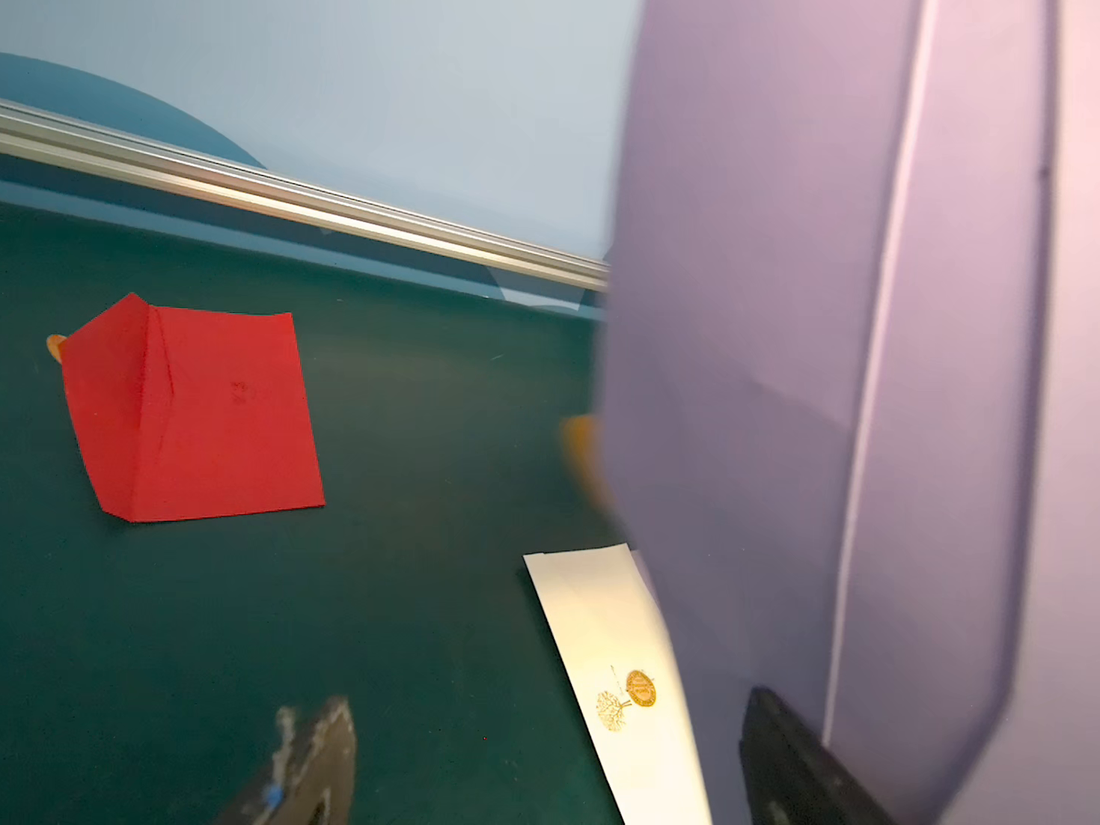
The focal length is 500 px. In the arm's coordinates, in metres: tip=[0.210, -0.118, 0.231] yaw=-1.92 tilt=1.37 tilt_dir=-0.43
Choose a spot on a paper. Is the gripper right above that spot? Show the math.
Paper: pixel (187, 402)
Spot straight below the gripper: below the image
Gap right in the image: about -0.198 m
Gap up in the image: about 0.250 m
Image right, in the arm's axes = (cos(yaw), sin(yaw)) = (cos(-1.92), sin(-1.92)) = (-0.342, -0.940)
Image up, in the arm's axes = (-sin(yaw), cos(yaw)) = (0.940, -0.342)
Move = gap right * image right + gap up * image up = -0.198 * (-0.342, -0.940) + 0.250 * (0.940, -0.342) = (0.303, 0.101) m
New position = tip + move = (0.210, -0.118) + (0.303, 0.101) = (0.513, -0.017) m
Length of the move = sqrt(0.303^2 + 0.101^2) = 0.319 m
Lined up (within 0.02 m)? 0.319 >= 0.02, so no
